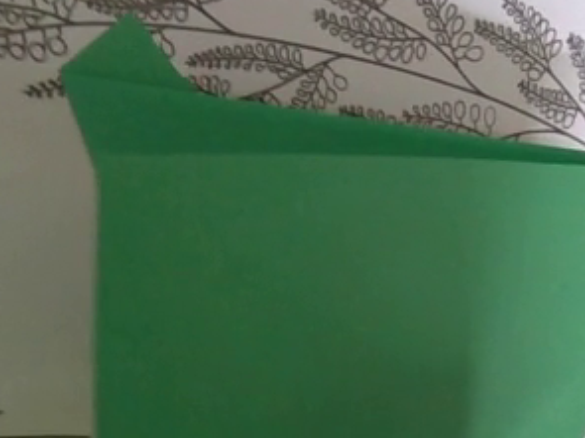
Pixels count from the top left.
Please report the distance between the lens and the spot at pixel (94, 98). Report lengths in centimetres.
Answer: It's about 9.7 centimetres away.
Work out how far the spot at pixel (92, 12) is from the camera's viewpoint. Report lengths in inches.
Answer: Somewhere near 3.8 inches.
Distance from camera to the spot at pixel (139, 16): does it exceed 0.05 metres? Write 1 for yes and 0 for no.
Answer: 1
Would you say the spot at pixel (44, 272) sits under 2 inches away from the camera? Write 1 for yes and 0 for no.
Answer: 0
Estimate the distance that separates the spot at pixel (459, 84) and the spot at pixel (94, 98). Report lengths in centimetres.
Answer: It comes to 5.5 centimetres.
